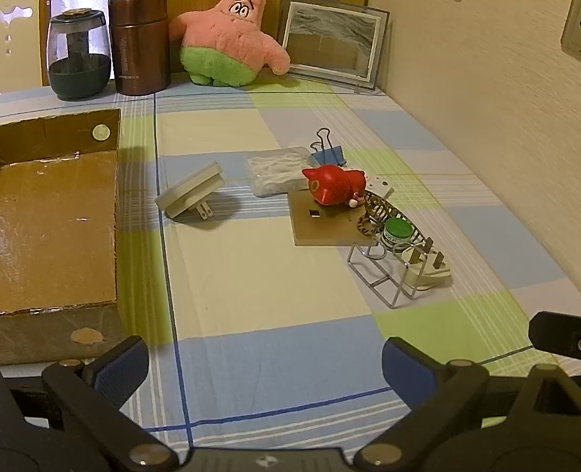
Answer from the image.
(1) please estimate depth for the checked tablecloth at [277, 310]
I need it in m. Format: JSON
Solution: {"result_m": 0.338}
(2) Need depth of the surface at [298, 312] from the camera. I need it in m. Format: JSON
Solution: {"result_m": 0.340}
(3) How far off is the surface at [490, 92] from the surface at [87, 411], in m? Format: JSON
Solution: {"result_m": 0.615}
